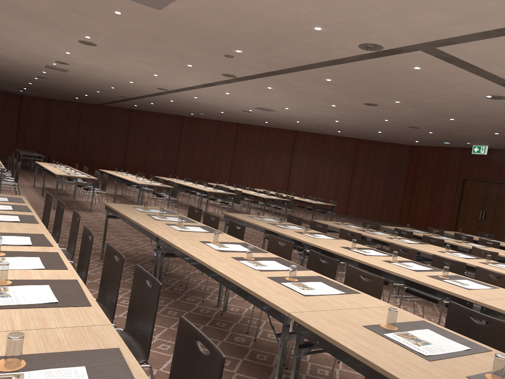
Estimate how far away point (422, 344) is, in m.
2.458
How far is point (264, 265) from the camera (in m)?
3.806
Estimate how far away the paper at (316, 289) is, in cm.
326.3
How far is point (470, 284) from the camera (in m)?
4.337
